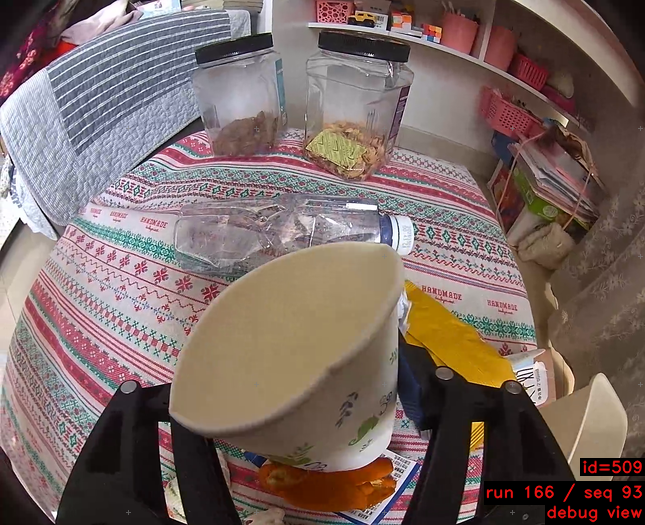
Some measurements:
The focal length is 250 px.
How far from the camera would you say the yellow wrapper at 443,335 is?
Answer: Around 13.9 cm.
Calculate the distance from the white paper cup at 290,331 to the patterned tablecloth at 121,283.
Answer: Around 21.7 cm.
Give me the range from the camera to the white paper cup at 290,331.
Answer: Around 6.2 cm.
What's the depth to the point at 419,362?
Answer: Around 8.6 cm.
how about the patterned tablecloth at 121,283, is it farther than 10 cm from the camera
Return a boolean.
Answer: True
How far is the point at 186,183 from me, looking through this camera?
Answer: Around 25.9 cm.
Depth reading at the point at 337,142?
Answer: Around 25.8 cm.
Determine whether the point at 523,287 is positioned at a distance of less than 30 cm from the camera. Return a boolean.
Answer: True
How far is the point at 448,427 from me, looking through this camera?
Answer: Around 5.2 cm.
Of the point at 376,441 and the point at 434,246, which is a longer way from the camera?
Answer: The point at 434,246.
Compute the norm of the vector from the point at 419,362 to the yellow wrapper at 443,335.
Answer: Around 6.6 cm.
